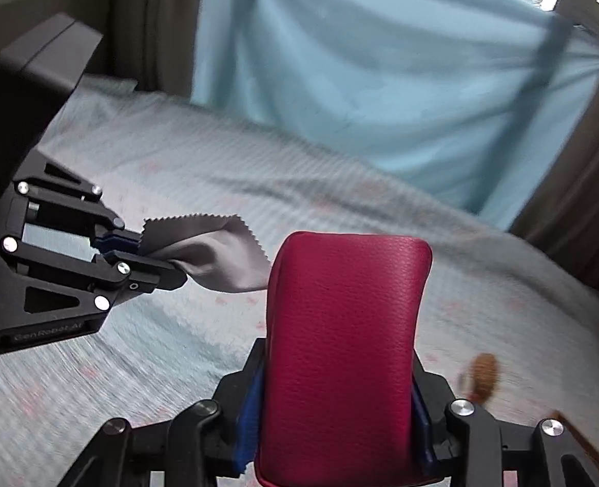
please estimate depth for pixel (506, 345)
About 16 inches.
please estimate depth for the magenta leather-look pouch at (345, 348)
About 3 inches.
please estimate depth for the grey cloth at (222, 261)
About 7 inches.
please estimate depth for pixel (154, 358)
About 12 inches.
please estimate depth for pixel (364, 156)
About 37 inches.
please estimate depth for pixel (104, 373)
About 11 inches.
